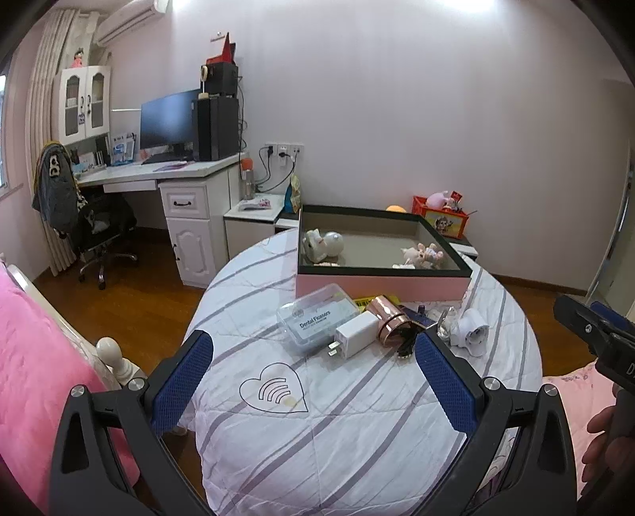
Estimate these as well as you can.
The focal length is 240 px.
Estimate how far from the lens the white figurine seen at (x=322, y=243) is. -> Its depth is about 0.40 m.
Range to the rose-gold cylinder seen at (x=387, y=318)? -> 0.27 m.
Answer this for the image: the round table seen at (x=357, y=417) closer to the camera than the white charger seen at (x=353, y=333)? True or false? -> true
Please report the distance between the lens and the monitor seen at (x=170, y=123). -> Its depth is about 1.21 m.
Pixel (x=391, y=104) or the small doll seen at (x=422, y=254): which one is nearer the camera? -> The small doll seen at (x=422, y=254), I think.
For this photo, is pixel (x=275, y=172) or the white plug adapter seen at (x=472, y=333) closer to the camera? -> Going with the white plug adapter seen at (x=472, y=333).
